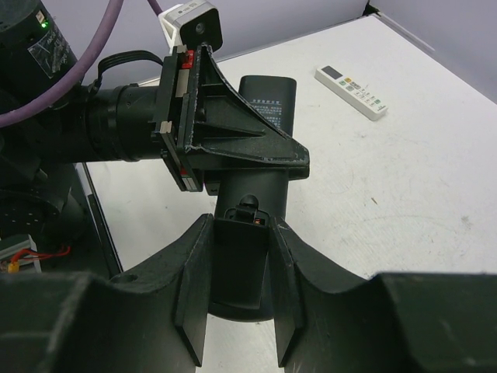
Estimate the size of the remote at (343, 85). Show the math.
Physical span ≈ 14.7 cm
Opposite edges: (320, 68), (383, 114)
Apparent span = √((383 − 320)² + (114 − 68)²) = 78 px
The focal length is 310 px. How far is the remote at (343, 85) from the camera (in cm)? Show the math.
Depth = focal length × physical span / apparent span = 310 × 14.7 / 78 = 58.4 cm
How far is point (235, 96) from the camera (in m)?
0.210
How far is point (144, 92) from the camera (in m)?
0.221
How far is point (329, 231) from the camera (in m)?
0.410
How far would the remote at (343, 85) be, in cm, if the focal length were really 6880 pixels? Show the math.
Depth = focal length × physical span / apparent span = 6880 × 14.7 / 78 = 1296.6 cm
